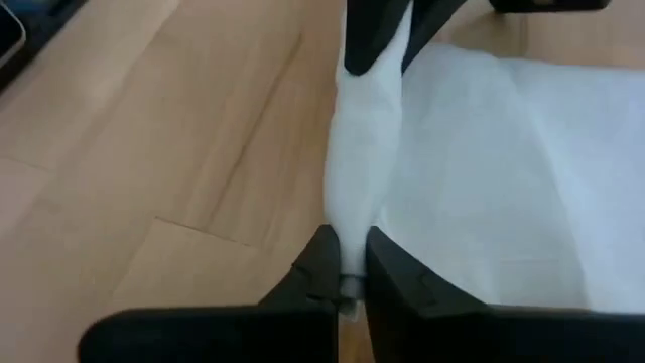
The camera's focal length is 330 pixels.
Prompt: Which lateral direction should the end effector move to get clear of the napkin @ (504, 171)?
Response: left

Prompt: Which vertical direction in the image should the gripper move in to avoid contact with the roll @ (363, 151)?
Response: down

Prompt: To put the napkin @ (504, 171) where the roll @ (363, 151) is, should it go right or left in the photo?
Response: left

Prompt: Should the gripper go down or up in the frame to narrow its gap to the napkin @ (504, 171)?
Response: up

